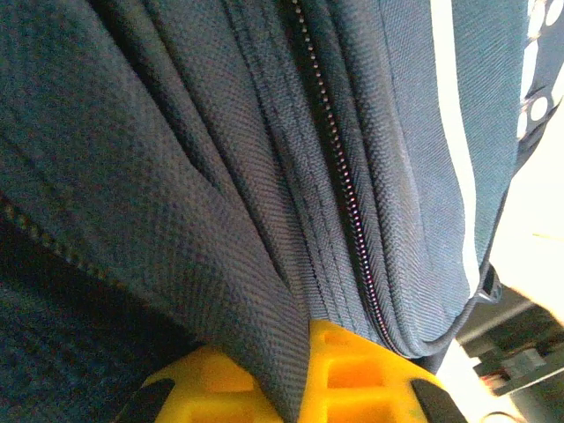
nearer item, point (194, 374) vs the zip located at (350, 197): point (194, 374)
depth to point (537, 263): 78.7cm
point (256, 401) distance from viewpoint: 5.8cm
depth order point (353, 249) vs point (163, 286) - farther: point (353, 249)
